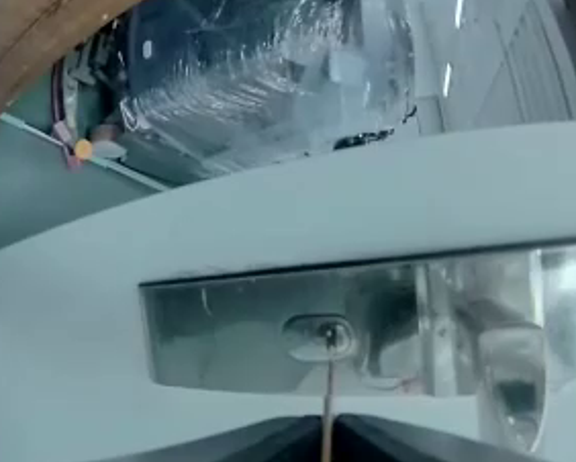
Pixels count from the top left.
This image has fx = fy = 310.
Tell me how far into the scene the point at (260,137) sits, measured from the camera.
1.014 m.

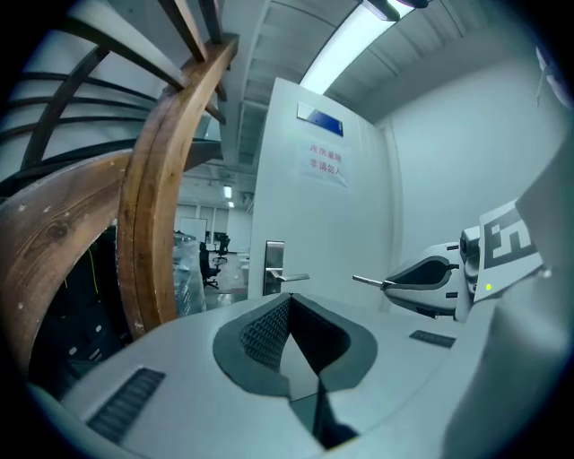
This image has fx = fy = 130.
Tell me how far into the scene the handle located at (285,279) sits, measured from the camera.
0.490 m.

